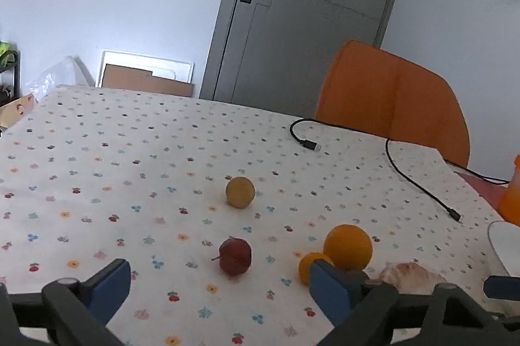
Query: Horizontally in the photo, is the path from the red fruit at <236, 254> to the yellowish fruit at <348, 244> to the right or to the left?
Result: right
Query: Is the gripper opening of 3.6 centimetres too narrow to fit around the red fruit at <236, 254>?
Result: No
